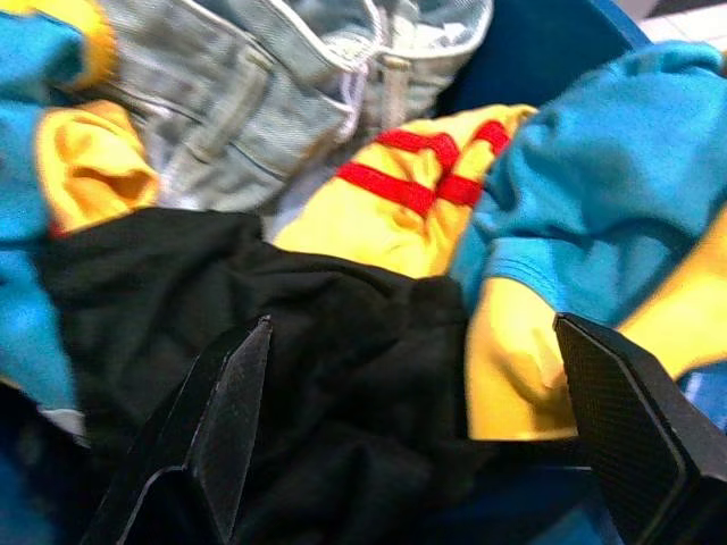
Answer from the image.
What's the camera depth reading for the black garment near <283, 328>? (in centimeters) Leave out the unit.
12
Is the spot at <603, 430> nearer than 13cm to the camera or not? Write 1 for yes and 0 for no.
1
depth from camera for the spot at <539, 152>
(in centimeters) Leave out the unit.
16
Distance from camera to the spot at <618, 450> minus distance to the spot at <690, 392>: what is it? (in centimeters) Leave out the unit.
-3
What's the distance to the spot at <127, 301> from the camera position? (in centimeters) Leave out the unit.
12
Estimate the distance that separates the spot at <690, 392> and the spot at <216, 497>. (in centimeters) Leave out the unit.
11
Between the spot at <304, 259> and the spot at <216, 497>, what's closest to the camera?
spot at <216, 497>
